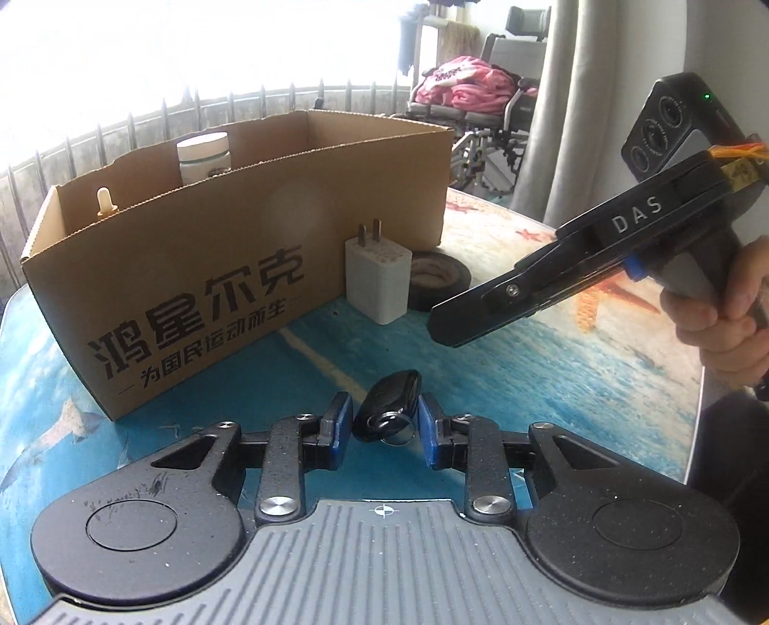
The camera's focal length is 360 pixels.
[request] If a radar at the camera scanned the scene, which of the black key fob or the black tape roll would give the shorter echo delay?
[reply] the black key fob
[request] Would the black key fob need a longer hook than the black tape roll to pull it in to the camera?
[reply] no
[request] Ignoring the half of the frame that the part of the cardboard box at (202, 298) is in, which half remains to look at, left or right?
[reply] right
